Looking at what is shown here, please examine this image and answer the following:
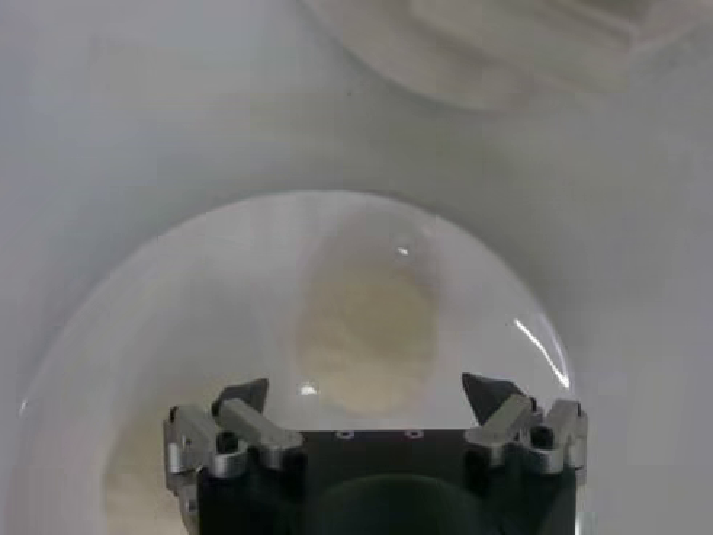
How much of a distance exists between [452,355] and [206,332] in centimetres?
14.1

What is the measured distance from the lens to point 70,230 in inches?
9.69

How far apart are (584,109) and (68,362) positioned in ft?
1.108

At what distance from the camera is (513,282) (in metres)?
0.277

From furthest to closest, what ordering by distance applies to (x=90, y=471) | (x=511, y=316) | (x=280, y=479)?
(x=511, y=316) → (x=90, y=471) → (x=280, y=479)

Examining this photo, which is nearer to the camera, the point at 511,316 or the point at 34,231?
the point at 34,231

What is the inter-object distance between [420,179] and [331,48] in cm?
9.2

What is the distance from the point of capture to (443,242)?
271mm

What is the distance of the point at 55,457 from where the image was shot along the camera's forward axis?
22.7 cm

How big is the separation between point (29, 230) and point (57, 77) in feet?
0.265

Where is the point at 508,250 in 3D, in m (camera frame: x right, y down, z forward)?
(0.096, -0.010, 0.303)

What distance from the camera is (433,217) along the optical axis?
10.54 inches

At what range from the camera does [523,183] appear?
307 millimetres

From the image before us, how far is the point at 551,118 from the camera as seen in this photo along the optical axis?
0.312 metres

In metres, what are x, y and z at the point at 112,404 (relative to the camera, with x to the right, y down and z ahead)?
(-0.124, 0.070, 0.238)

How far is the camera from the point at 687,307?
33.4 centimetres

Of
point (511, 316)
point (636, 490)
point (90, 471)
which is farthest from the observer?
point (636, 490)

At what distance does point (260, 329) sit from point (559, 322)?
0.191 m

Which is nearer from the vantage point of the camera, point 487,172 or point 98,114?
point 98,114

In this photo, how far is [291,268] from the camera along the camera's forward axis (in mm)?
259

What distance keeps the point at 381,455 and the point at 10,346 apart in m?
0.206

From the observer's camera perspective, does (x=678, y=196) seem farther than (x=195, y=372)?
Yes

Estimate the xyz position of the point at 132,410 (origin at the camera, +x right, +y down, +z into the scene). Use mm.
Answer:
(-116, 74, 242)
